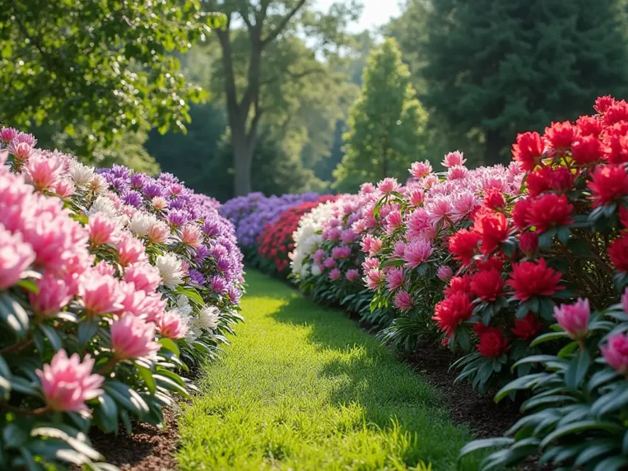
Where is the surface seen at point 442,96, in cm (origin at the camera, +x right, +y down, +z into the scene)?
(421, -456, 2062)

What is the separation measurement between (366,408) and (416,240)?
1225 mm

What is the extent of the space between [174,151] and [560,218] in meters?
30.4

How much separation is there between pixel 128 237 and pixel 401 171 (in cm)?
1931

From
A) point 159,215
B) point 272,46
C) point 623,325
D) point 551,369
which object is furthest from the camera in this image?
point 272,46

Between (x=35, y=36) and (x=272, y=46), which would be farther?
(x=272, y=46)

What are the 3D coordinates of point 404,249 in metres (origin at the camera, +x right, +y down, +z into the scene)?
(0.59, 0.09, 4.10)

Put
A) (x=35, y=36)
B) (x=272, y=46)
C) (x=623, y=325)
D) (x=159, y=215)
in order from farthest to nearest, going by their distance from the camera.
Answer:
(x=272, y=46), (x=35, y=36), (x=159, y=215), (x=623, y=325)

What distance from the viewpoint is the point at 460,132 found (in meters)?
21.1

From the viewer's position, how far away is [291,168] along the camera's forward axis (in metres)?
28.7

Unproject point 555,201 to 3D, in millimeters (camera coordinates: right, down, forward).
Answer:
(989, -141, 2608)

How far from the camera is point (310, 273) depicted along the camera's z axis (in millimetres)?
7760

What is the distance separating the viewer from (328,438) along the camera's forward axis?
289cm

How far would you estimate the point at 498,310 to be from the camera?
291 centimetres

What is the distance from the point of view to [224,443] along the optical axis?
275cm

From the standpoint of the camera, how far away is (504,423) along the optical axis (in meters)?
3.15

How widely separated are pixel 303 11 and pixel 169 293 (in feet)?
73.9

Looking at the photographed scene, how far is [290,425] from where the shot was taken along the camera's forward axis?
3.01 metres

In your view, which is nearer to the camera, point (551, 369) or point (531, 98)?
point (551, 369)

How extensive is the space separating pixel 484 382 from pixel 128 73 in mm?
7624

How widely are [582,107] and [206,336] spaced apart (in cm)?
1872

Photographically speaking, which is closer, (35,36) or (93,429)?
(93,429)

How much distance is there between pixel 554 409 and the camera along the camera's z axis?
2.30m
